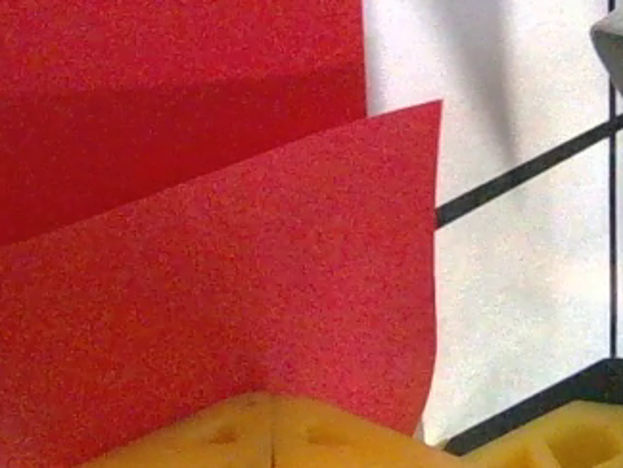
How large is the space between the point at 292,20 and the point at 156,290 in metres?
0.040

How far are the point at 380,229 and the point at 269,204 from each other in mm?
23

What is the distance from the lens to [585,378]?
0.140 meters

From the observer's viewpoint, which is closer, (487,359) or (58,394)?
(58,394)

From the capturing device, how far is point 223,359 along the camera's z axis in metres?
0.093

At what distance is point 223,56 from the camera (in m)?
0.091

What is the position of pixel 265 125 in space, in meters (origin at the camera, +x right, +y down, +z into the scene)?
(-0.006, -0.014, 0.098)

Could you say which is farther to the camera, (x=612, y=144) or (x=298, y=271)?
(x=612, y=144)

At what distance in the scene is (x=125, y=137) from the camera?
8.2 centimetres

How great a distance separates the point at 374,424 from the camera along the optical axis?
0.085 m

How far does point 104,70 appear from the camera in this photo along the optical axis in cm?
7.9

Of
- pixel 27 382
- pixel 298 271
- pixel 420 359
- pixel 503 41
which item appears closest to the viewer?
pixel 27 382

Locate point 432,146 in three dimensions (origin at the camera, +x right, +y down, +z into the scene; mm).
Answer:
(20, -15, 128)

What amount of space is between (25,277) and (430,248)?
6.8cm

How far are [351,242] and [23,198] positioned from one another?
4.9cm

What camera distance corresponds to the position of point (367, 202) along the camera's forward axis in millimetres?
112

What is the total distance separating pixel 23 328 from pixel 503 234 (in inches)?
4.04

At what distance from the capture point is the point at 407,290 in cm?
11.8

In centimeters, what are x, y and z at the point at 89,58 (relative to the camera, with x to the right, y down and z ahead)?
(-2.4, -1.9, 7.8)

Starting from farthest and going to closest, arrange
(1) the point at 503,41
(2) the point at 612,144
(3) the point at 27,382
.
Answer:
(2) the point at 612,144 → (1) the point at 503,41 → (3) the point at 27,382

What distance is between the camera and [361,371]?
11.2cm
